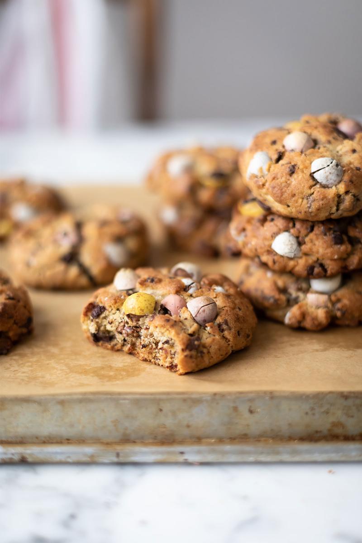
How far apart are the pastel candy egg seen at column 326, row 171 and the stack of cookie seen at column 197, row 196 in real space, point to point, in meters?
0.156 m.
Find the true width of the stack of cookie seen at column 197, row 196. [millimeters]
72 mm.
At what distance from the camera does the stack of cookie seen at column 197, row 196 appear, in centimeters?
60.2 cm.
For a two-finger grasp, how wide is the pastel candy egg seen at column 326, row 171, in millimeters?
14 mm.
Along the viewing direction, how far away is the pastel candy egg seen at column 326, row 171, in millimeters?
460 mm.
